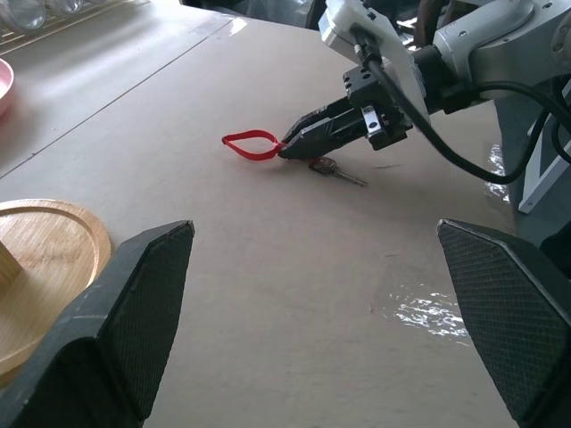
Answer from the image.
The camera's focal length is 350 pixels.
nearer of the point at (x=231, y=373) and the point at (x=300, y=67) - the point at (x=231, y=373)
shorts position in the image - not in the image
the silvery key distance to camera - 12 inches
